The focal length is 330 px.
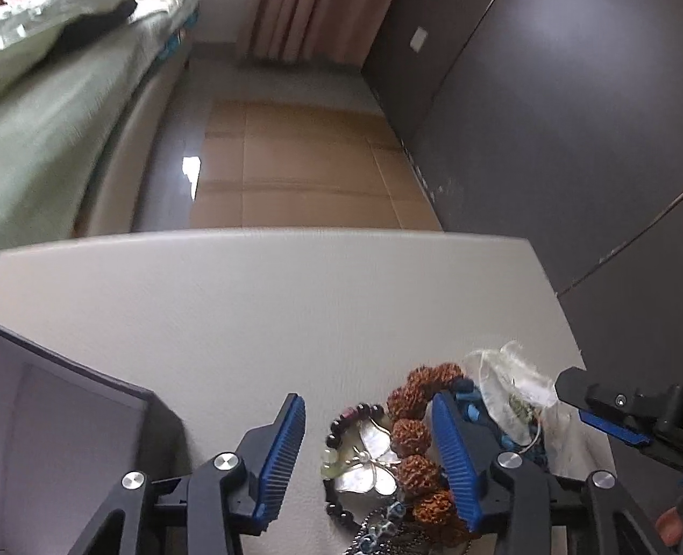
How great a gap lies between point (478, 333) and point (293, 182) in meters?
0.777

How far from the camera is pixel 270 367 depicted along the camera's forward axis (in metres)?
0.149

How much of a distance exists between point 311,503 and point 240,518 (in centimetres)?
7.6

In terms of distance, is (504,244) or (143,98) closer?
(504,244)

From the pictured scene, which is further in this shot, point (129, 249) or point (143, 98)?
point (143, 98)

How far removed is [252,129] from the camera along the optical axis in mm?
973

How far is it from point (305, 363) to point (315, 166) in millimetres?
870

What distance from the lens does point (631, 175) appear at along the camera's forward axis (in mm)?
396

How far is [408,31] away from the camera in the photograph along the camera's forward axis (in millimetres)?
1025

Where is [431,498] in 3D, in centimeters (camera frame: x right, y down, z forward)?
(3.4, 8.6, 10.5)

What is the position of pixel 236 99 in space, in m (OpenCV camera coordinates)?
(-0.397, -0.666, 1.055)

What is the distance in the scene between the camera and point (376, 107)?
1.276 metres

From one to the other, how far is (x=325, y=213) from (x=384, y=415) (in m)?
0.734

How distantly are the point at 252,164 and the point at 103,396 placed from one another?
89.9 cm

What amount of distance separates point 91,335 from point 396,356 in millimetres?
161

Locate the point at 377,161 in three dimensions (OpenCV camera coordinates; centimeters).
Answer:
(11.1, -38.3, 103.8)

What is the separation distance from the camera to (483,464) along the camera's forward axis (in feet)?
0.222

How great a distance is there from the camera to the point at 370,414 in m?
0.147

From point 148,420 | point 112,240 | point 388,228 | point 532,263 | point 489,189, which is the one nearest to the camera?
point 148,420

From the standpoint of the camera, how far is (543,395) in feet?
0.428

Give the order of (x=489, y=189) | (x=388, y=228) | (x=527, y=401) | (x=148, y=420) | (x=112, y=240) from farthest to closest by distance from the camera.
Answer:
(x=388, y=228) > (x=489, y=189) > (x=112, y=240) > (x=527, y=401) > (x=148, y=420)

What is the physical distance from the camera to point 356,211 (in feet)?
2.882

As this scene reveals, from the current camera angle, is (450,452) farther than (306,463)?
No
